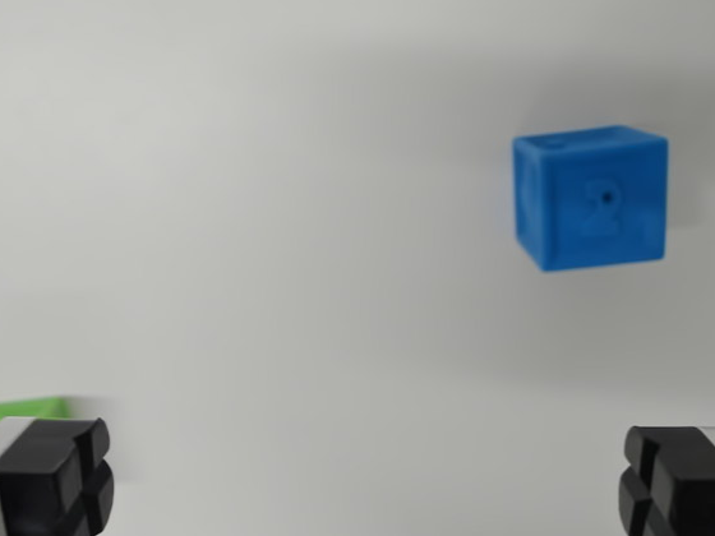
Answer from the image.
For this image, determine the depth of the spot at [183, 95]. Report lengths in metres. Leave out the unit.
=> 0.321
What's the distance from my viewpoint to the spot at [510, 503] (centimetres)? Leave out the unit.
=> 38.6
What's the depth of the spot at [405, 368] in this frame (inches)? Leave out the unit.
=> 14.2
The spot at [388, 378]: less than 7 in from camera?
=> nope
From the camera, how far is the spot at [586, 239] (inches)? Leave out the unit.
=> 11.1
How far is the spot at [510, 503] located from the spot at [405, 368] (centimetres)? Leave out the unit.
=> 11.0
